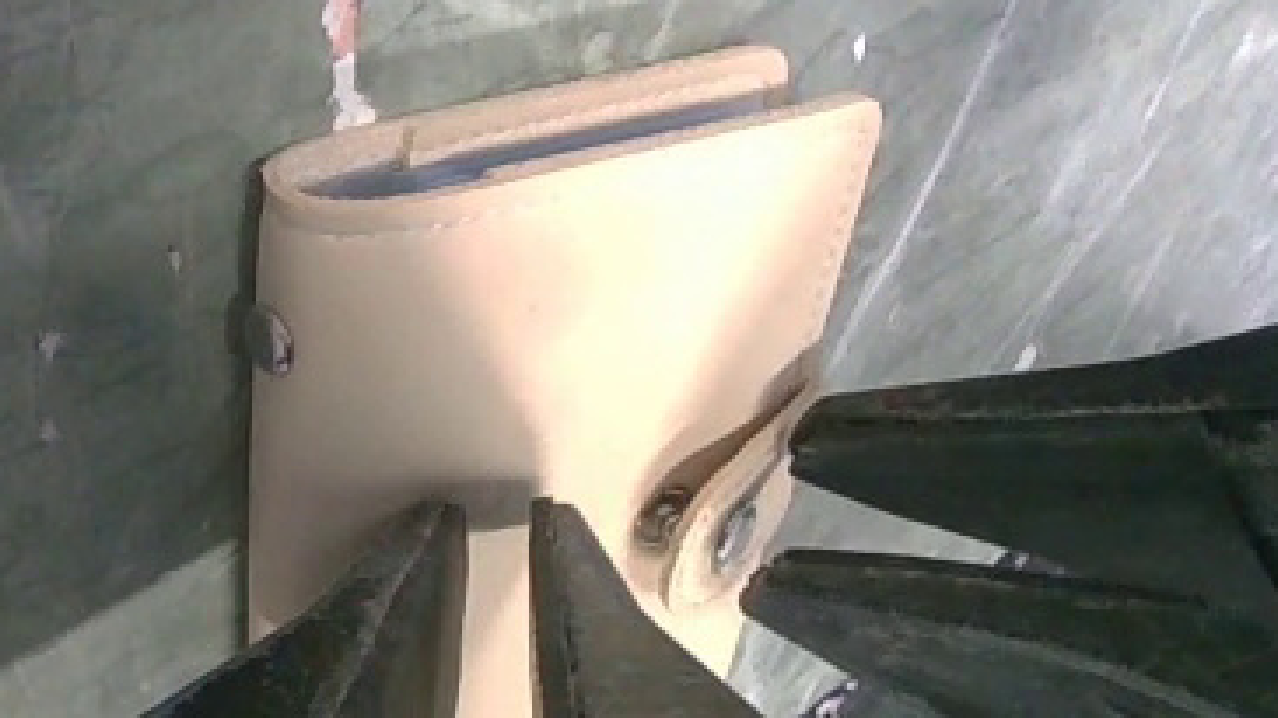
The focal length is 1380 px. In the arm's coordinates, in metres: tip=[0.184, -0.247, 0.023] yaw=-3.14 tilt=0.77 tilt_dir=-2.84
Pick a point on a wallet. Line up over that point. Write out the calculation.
Wallet: pixel (554, 292)
Spot straight below the gripper: (533, 521)
Gap right in the image ≈ 0.005 m
Gap up in the image ≈ 0.027 m
Image right, in the arm's axes = (cos(yaw), sin(yaw)) = (cos(-3.14), sin(-3.14)) = (-1.000, -0.002)
Image up, in the arm's axes = (-sin(yaw), cos(yaw)) = (0.002, -1.000)
Move = gap right · image right + gap up · image up = 0.005 · (-1.000, -0.002) + 0.027 · (0.002, -1.000) = (-0.005, -0.027) m
Target = tip + move = (0.184, -0.247) + (-0.005, -0.027) = (0.179, -0.274) m
Length of the move = √((-0.005)² + (-0.027)²) = 0.027 m
Lined up to begin with (within 0.02 m)? 0.027 ≥ 0.02, so no
